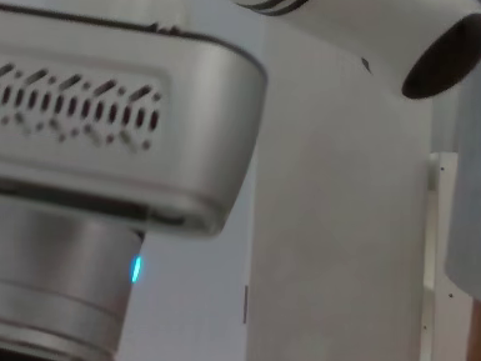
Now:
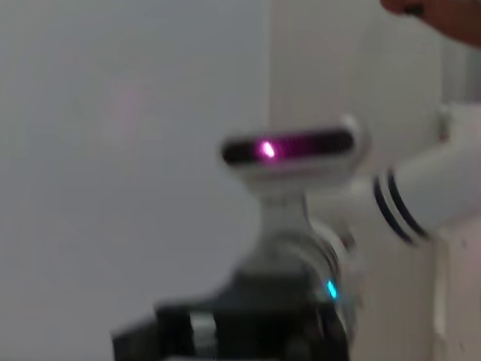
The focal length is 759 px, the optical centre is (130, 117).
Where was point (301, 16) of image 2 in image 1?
[294, 61]
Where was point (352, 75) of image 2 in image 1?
[343, 122]
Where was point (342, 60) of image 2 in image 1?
[334, 107]
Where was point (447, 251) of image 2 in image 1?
[433, 304]
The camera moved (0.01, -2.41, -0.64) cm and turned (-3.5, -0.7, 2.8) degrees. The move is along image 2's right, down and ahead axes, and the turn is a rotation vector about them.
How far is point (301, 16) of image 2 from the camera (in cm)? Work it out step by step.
In image 1: (294, 61)
Lens distortion: small
Without the rotation = (294, 61) rotated by (3.5, 0.7, -2.8) degrees = (301, 6)
Disparity in y = 6 − 16 = -10 px
Pixels from centre = 6 − 117 = -111 px
Depth = (focal length × move down − pixels from centre × move ahead) ÷ disparity = (759 × (-2.41) − (-111) × (-0.64)) ÷ (-10) = (-1829.19 − 71.04) ÷ (-10) = -1900.23 ÷ (-10) = 190.0 cm
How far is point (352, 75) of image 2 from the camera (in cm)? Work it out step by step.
In image 1: (343, 122)
Lens distortion: small
Without the rotation = (343, 122) rotated by (3.5, 0.7, -2.8) degrees = (352, 65)
Disparity in y = 65 − 75 = -10 px
Pixels from centre = 65 − 117 = -52 px
Depth = (focal length × move down − pixels from centre × move ahead) ÷ disparity = (759 × (-2.41) − (-52) × (-0.64)) ÷ (-10) = (-1829.19 − 33.28) ÷ (-10) = -1862.47 ÷ (-10) = 186.2 cm
